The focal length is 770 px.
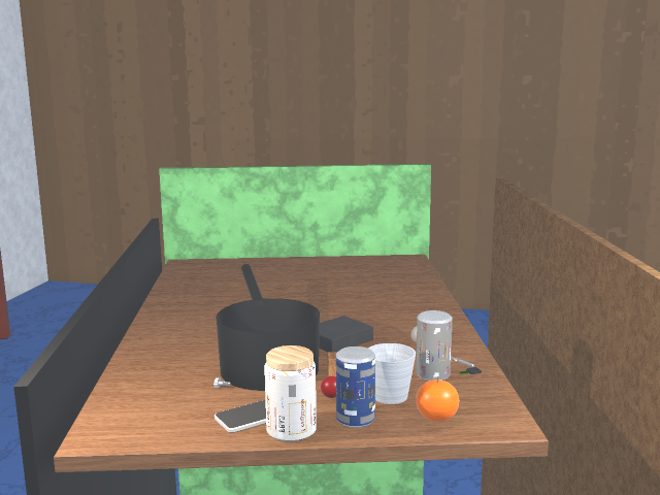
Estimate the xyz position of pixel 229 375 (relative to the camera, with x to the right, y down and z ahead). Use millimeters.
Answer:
(-190, 242, 1443)

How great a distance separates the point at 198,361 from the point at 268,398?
0.369m

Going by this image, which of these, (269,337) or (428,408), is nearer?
(428,408)

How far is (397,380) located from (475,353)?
30.5cm

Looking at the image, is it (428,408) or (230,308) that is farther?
(230,308)

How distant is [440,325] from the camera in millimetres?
1420

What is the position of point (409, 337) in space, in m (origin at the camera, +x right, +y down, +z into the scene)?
(0.175, 0.197, 1.673)

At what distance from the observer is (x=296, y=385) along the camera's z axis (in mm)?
1203

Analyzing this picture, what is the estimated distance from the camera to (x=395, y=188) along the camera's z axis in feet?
7.530

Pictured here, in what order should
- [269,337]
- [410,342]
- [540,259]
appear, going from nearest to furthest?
[269,337] → [410,342] → [540,259]

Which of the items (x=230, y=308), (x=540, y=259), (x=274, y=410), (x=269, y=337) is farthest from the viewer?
(x=540, y=259)

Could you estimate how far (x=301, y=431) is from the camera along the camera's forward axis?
1226 millimetres

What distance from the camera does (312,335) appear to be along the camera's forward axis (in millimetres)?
1444

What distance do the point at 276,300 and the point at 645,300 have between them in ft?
2.306

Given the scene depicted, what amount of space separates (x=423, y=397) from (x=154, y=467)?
449mm

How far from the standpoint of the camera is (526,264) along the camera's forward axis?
79.92 inches

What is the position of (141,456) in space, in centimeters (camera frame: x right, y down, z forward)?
(-29.6, 32.8, 120.3)

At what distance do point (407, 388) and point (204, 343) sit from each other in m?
0.497

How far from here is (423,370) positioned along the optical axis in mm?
1451

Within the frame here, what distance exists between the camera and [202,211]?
7.494ft

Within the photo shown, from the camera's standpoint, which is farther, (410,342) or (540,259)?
(540,259)

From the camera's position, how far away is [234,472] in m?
2.506

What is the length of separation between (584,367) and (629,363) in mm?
228
